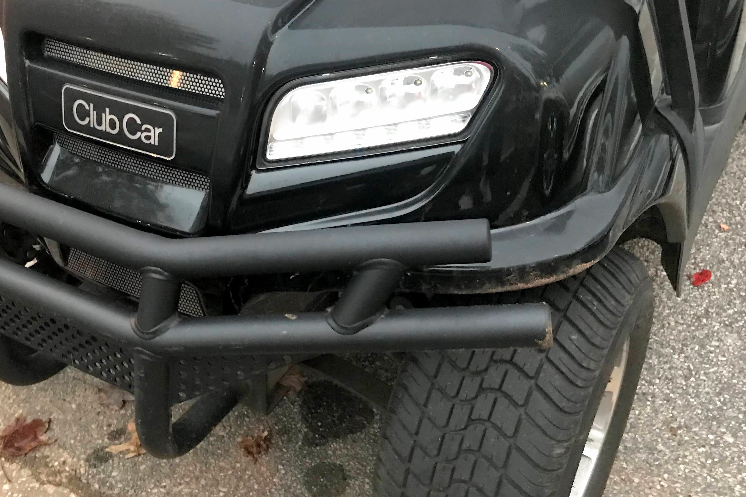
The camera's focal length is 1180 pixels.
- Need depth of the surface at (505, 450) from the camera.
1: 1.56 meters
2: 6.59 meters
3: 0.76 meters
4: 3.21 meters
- 1
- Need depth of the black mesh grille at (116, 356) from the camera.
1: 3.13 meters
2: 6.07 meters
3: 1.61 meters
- 3
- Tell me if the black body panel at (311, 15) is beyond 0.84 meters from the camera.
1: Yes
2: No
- 1
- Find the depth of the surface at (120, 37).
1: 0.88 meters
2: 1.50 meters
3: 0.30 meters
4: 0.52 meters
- 2
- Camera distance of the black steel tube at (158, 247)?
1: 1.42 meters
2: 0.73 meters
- 1
